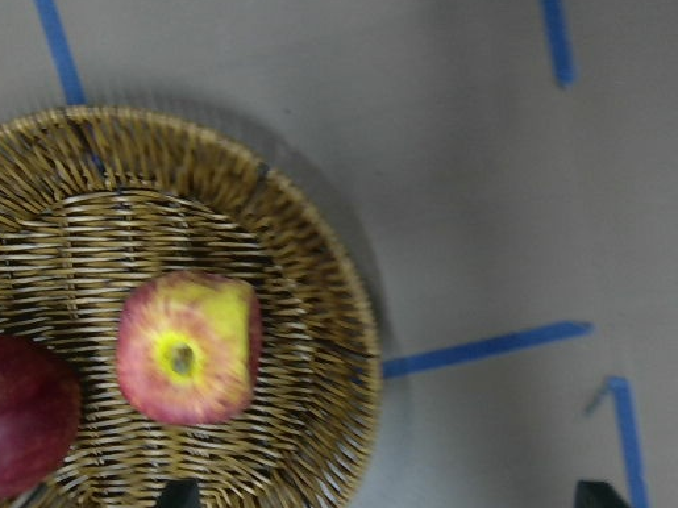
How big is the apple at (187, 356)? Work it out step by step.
Actual span ≈ 6.6 cm
Edge pixels: (182, 424), (194, 272)
Span in the image = √((194 - 182)² + (424 - 272)²) = 152 px
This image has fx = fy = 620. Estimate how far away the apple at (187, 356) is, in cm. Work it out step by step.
Distance = focal length · actual span / span in the image = 620 · 6.6 / 152 = 26.9 cm
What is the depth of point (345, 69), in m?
0.295
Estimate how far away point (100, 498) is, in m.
0.339
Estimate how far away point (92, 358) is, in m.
0.325
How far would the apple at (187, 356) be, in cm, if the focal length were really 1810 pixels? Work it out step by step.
Distance = focal length · actual span / span in the image = 1810 · 6.6 / 152 = 78.6 cm
